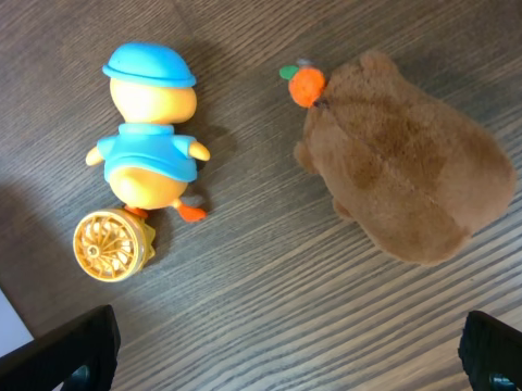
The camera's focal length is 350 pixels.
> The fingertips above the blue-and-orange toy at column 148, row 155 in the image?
no
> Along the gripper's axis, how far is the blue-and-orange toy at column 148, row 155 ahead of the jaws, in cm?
12.7cm
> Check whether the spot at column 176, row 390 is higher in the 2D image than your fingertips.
no
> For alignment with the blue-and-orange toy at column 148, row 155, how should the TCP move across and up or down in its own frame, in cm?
left: 8.8cm / up: 0.5cm
